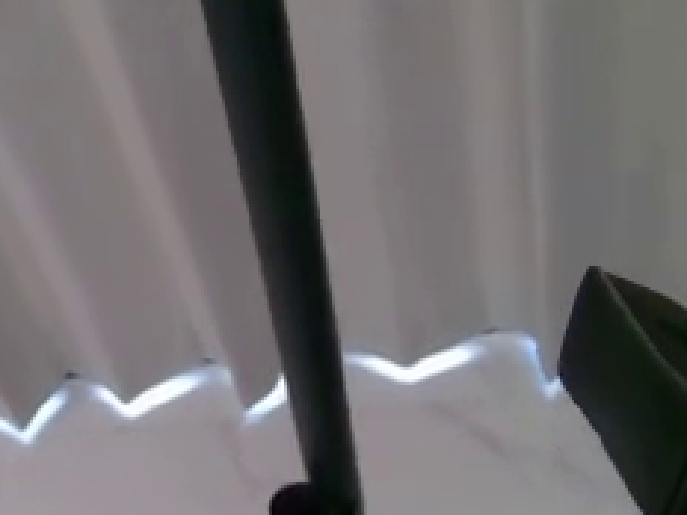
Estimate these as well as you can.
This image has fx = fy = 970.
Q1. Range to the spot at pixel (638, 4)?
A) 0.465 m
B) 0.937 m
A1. B

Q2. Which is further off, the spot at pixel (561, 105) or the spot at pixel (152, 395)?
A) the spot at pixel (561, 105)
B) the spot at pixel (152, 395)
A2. B

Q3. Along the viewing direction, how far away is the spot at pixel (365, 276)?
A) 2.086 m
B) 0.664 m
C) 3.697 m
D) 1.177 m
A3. D

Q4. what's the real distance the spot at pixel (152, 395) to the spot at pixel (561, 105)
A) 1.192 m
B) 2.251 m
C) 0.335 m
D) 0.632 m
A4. D

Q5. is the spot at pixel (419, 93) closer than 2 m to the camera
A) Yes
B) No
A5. A

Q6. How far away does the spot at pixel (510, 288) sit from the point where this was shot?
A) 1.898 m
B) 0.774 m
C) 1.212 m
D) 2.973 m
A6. C

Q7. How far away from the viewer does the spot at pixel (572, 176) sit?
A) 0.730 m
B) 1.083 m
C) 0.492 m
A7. B

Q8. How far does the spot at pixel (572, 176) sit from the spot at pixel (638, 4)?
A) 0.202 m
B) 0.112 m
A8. A

